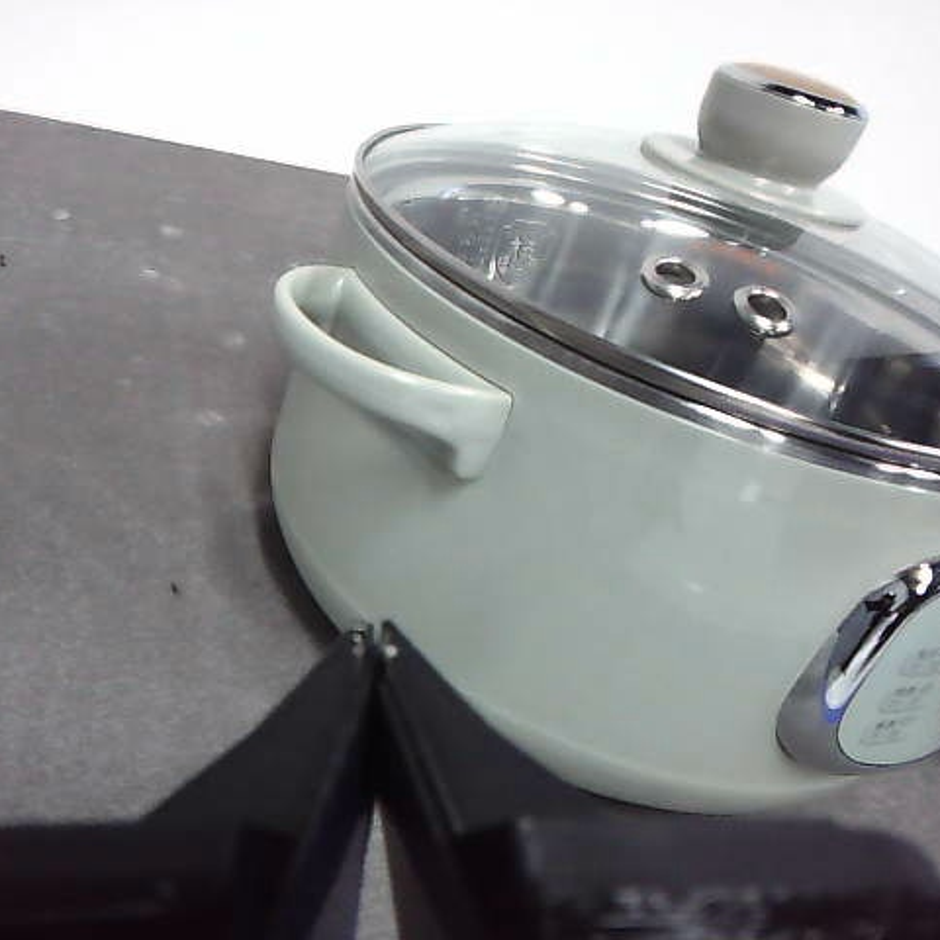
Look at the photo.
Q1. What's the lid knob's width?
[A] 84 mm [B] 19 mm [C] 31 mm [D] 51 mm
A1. [C] 31 mm

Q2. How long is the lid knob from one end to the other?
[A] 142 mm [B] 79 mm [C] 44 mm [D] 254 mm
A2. [C] 44 mm

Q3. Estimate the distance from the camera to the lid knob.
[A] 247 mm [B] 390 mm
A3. [A] 247 mm

